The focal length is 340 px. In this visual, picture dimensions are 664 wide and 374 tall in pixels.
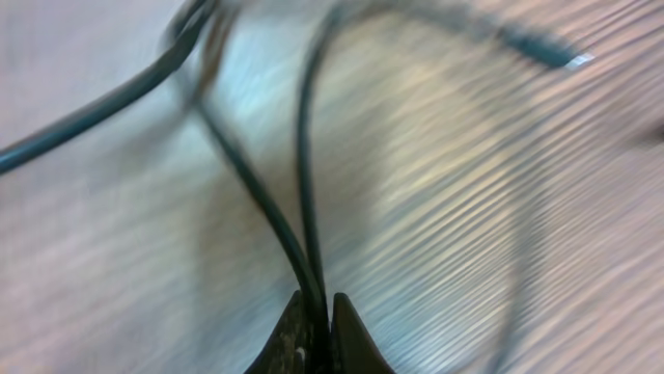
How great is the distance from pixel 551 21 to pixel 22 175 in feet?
0.753

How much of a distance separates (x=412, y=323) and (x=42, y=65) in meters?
0.180

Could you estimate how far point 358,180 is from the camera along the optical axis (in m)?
0.145

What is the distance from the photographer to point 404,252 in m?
0.152

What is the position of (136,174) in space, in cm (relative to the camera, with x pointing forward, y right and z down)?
(12.8, -7.3, -0.4)

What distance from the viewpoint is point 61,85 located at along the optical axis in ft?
0.394

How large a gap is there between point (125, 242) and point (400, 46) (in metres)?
0.137

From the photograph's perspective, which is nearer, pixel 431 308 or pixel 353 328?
pixel 353 328

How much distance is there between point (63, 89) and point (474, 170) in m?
0.169

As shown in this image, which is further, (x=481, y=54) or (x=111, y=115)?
(x=481, y=54)

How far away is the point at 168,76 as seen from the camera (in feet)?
0.416

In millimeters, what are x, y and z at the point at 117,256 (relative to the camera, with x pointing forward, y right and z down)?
(129, -82, 27)

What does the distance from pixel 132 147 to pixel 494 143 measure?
0.154 meters

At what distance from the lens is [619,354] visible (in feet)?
0.595

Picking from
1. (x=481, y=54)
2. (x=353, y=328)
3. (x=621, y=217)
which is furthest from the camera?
(x=621, y=217)

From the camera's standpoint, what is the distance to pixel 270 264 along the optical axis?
0.141 m

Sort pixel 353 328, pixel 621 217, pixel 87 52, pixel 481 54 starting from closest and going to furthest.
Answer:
pixel 353 328, pixel 87 52, pixel 481 54, pixel 621 217

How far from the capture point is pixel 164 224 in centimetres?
13.1

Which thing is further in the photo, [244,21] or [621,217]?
[621,217]

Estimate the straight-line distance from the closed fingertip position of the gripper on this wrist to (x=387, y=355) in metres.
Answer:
0.079

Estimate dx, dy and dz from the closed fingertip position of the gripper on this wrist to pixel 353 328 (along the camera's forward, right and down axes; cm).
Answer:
(-2.4, 0.5, -0.5)

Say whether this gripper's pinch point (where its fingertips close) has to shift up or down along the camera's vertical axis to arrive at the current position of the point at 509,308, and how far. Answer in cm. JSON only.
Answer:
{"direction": "down", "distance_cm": 2.6}

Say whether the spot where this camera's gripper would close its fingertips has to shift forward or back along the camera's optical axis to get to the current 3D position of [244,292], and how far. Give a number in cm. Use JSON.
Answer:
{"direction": "forward", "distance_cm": 4.5}

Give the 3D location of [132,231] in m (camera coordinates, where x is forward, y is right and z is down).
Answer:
(0.129, -0.076, 0.018)

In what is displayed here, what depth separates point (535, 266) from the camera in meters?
0.166

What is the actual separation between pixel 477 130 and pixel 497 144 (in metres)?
0.012

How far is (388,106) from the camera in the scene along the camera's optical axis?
144 millimetres
